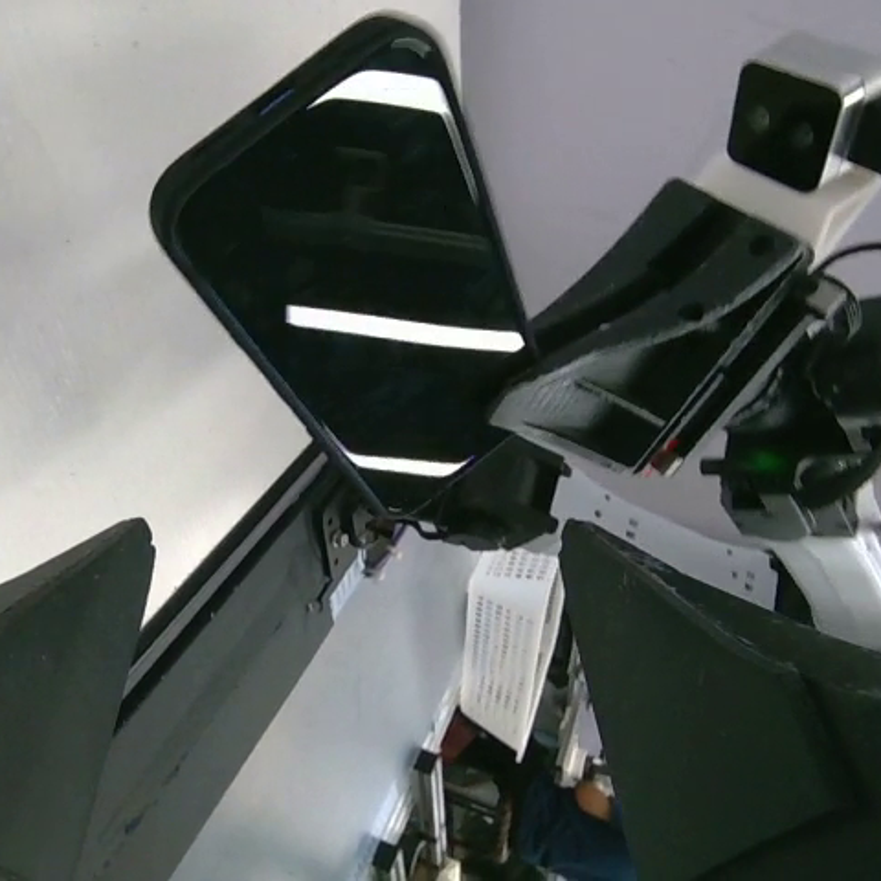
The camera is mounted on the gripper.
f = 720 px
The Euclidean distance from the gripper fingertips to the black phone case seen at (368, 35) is 0.10 m.
